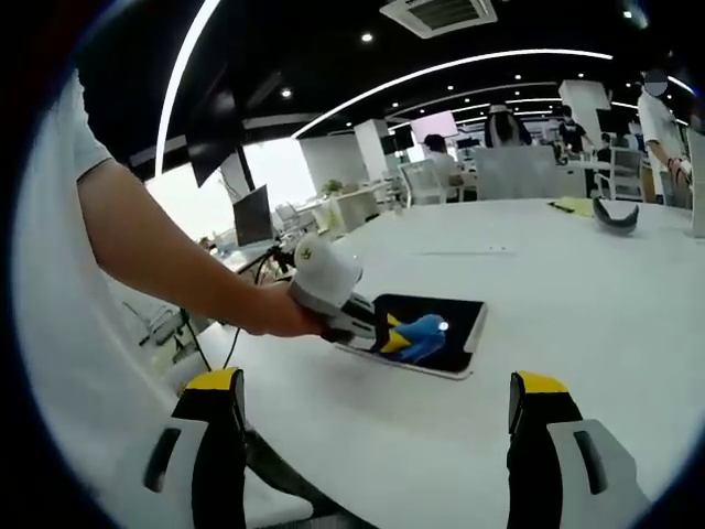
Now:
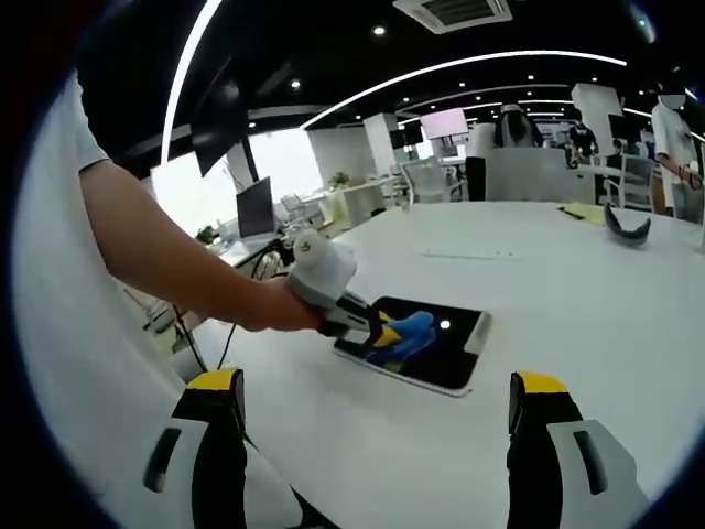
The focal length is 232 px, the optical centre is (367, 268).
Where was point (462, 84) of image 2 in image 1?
[450, 87]
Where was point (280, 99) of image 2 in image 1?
[271, 109]
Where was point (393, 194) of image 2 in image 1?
[386, 199]
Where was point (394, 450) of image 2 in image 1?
[405, 437]
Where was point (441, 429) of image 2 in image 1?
[448, 414]
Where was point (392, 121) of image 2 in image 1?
[383, 127]
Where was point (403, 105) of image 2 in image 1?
[393, 110]
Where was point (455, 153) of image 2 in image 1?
[445, 156]
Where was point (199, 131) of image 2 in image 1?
[195, 142]
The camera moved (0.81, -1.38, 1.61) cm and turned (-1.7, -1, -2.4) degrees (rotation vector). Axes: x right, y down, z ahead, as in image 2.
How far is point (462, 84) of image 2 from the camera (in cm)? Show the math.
Match in image 1: (450, 87)
Lens distortion: too large to triangulate
Depth by eye ~ 366.3 cm
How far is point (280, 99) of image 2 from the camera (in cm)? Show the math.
Match in image 1: (271, 109)
Lens distortion: too large to triangulate
Depth by eye ~ 320.1 cm
